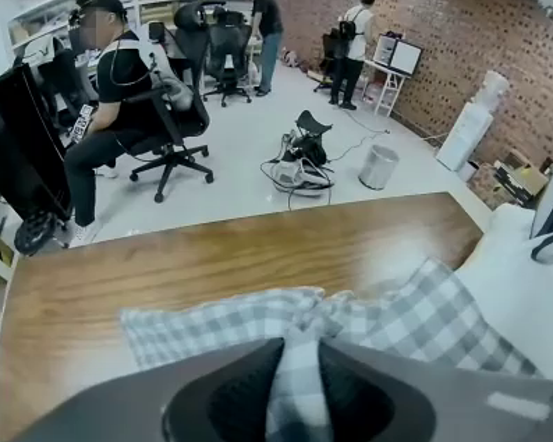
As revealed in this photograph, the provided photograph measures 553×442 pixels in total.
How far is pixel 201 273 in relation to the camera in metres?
0.276

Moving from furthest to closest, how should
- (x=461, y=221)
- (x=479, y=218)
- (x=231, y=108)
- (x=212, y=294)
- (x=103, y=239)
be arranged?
(x=231, y=108), (x=479, y=218), (x=103, y=239), (x=461, y=221), (x=212, y=294)

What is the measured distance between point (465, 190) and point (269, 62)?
2880 millimetres

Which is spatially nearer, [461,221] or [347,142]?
[461,221]

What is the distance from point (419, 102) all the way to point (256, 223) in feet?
10.909

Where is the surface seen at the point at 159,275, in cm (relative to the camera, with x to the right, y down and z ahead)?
(-16.3, 7.3, 26.7)

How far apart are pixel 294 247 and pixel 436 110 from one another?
324.0cm

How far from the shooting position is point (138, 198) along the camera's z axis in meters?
1.296

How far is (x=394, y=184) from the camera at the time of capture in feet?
5.477

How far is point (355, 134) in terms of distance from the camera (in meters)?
2.186

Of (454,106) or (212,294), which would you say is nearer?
(212,294)

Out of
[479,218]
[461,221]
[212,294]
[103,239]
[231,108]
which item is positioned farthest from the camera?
[231,108]

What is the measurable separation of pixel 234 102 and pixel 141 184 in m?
1.638

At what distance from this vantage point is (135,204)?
1263 millimetres

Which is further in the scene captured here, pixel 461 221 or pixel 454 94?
pixel 454 94

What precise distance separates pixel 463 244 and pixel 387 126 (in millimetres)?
2815

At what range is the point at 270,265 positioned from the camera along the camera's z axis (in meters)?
0.294

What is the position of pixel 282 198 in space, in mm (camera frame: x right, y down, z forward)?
(36, -149, 1395)

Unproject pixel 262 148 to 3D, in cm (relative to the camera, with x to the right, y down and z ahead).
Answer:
(-12.3, -62.8, 178.5)

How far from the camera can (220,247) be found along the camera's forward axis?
0.308 metres

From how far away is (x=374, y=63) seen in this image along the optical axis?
235.7 cm

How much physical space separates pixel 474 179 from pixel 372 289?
2785mm

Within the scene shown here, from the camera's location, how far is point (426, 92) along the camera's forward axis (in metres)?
2.254
